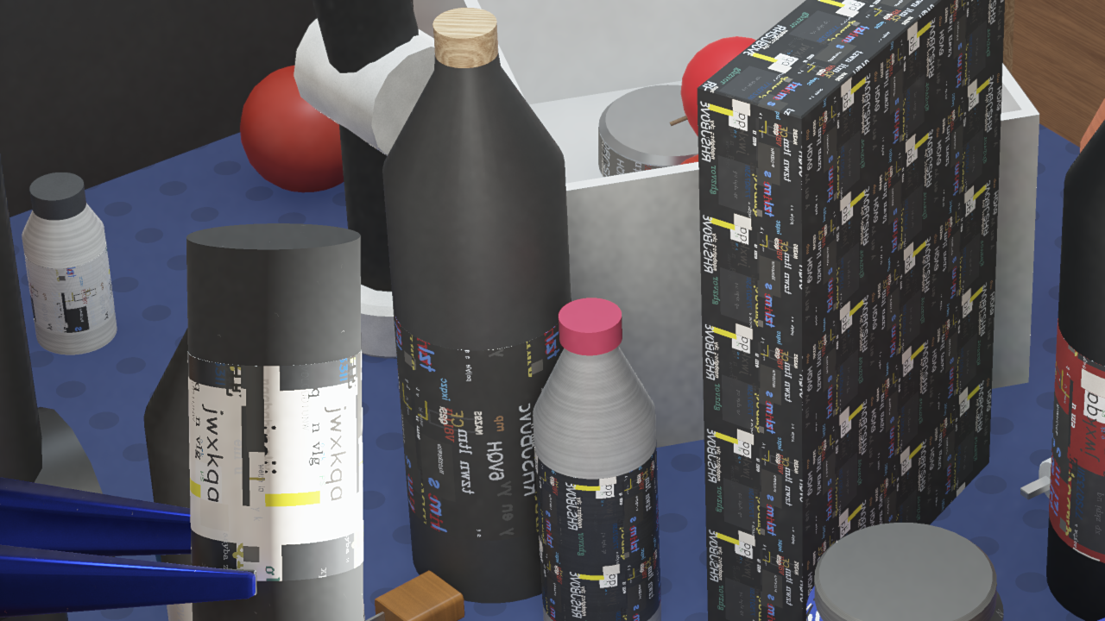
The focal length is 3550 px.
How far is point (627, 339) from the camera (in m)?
1.866
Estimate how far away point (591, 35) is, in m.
2.199
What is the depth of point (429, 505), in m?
1.784
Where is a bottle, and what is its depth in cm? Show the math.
Pixel: (596, 476)
Opposite edges: (535, 462), (656, 458)
Apparent size = √((656 - 535)² + (462 - 458)²) = 121 px
Real size ≈ 5.8 cm
Distance from the camera = focal length · real size / apparent size = 3550 · 5.8 / 121 = 170.2 cm
